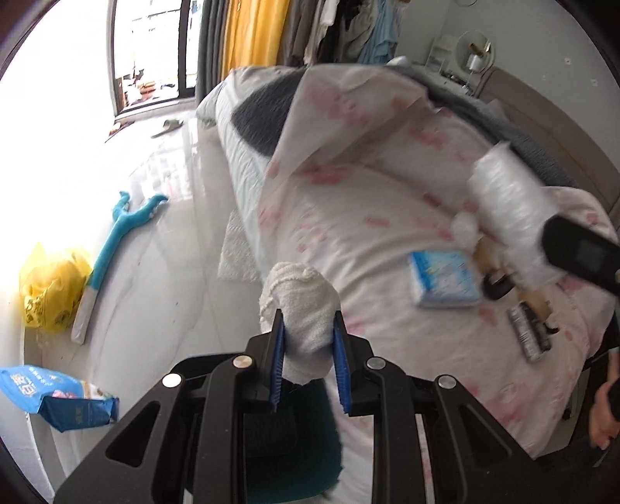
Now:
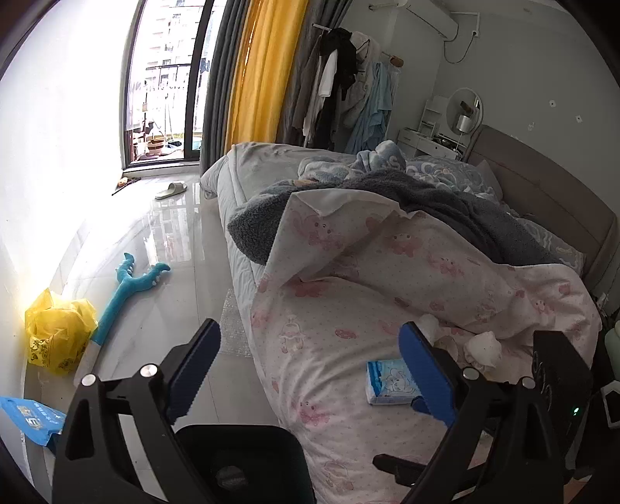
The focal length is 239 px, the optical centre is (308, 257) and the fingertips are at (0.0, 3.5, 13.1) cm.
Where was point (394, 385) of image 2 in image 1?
[445, 281]
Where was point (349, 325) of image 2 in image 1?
[379, 213]
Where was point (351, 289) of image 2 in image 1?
[376, 180]
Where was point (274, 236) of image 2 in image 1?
[287, 112]
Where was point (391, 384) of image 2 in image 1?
[442, 279]
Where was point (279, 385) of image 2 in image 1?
[295, 294]
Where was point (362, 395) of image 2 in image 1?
[406, 295]
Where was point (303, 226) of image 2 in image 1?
[322, 99]
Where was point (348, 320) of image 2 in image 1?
[377, 209]
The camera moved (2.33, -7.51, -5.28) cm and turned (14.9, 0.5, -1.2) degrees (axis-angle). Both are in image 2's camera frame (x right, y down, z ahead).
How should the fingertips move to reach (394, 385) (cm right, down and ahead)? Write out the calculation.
In image 1: (445, 281)
Lens distortion: large, but it mostly cancels out here
Without the rotation = (445, 281) rotated by (-14.9, -0.5, 1.2) degrees = (450, 350)
Parallax in x = 450 − 394 = 56 px
Pixels from centre = 450 − 308 = 142 px
Depth = (focal length × move right − pixels from centre × move ahead) / parallax = (239 × 2.33 − 142 × (-5.28)) / 56 = (556.87 − (-749.76)) / 56 = 1306.63 / 56 = 23.3 cm
Right of the camera ≈ 10.0 cm
Down from the camera ≈ 14.8 cm
Offset = (right, down, depth) − fingertips = (10.0, 14.8, 23.3) − (0.0, 3.5, 13.1) = (10.0, 11.3, 10.2) cm
Between the fingers? no
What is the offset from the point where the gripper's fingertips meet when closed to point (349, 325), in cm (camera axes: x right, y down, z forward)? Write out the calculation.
In image 1: (379, 213)
Lens distortion: too large to triangulate
Depth ≈ 32.7 cm
Right of the camera ≈ 5.9 cm
Down from the camera ≈ 9.7 cm
Offset = (right, down, depth) − fingertips = (5.9, 9.7, 32.7) − (0.0, 3.5, 13.1) = (5.9, 6.2, 19.6) cm
Between the fingers? no
